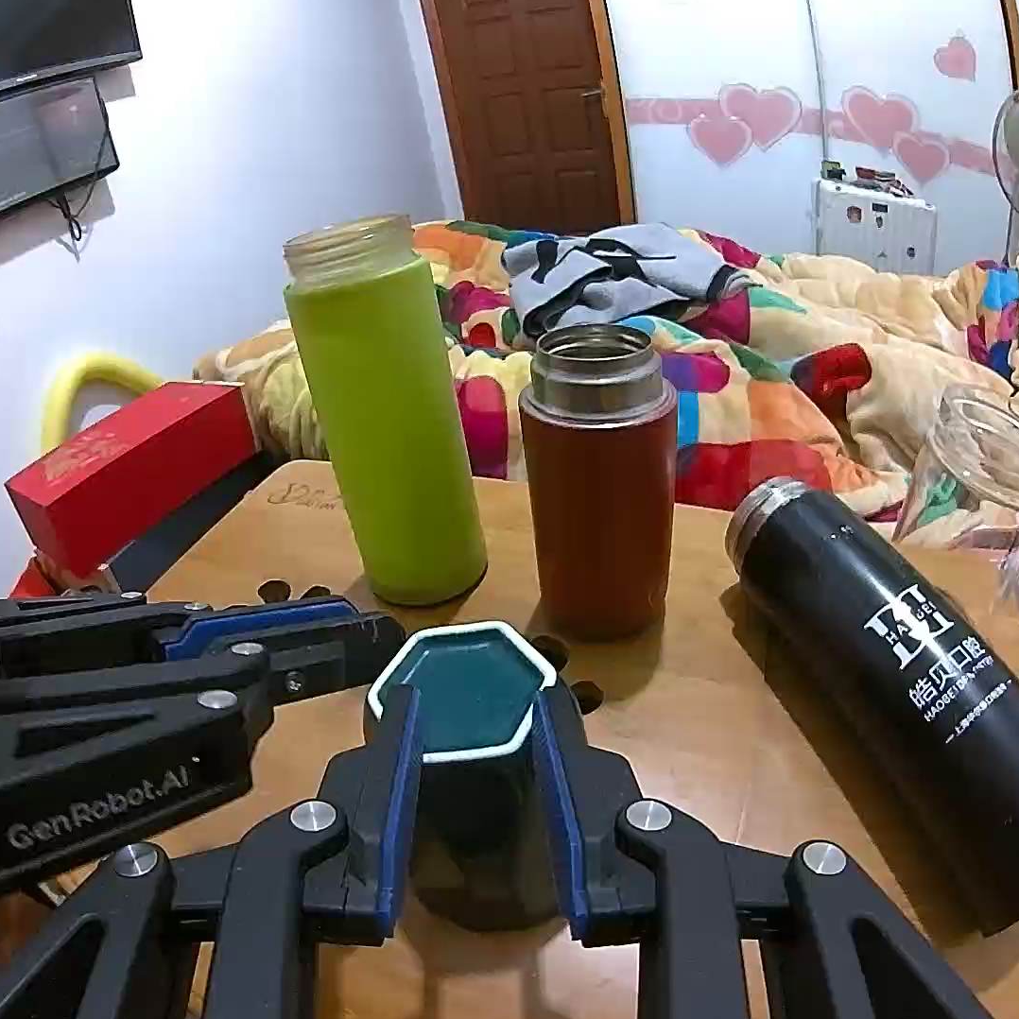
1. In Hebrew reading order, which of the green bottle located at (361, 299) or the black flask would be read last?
the green bottle
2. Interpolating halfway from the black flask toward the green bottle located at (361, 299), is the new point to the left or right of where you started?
left
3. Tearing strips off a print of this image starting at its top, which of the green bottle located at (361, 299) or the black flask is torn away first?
the green bottle
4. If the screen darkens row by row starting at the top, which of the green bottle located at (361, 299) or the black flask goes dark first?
the green bottle
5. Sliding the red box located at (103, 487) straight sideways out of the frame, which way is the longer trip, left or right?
right
